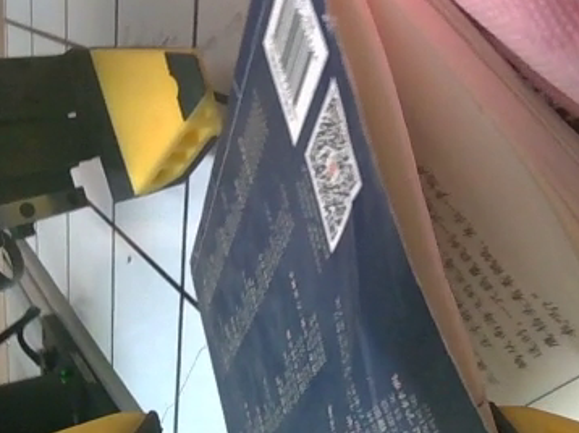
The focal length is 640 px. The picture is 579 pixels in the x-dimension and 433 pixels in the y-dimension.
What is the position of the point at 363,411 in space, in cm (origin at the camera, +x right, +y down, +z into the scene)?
(1.4, 3.7, 12.2)

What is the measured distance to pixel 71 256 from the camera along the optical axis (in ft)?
1.590

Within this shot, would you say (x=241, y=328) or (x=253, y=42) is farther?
(x=241, y=328)

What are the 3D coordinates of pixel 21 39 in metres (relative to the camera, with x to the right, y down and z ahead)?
(-0.231, -0.153, 0.552)

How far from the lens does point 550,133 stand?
0.115m

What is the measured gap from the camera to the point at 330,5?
0.119 metres

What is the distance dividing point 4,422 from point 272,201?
34.9 cm

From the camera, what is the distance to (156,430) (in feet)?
0.299

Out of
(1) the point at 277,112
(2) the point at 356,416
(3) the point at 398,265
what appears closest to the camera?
(3) the point at 398,265

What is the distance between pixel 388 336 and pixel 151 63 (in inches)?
5.84

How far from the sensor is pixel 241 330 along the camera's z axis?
0.206m

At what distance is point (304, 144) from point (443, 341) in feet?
0.194

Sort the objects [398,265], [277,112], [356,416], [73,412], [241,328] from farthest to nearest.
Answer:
[73,412]
[241,328]
[277,112]
[356,416]
[398,265]

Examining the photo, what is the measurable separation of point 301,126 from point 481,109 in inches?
1.57

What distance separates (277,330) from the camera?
0.172m

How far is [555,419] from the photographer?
8.2cm

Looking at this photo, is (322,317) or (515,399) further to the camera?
(322,317)

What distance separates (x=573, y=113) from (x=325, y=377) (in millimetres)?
77

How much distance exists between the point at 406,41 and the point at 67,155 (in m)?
0.170

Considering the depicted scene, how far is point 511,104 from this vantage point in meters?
0.117

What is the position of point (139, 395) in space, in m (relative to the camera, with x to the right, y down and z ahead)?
(-0.089, 0.107, 0.386)

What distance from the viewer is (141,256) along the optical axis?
360 millimetres
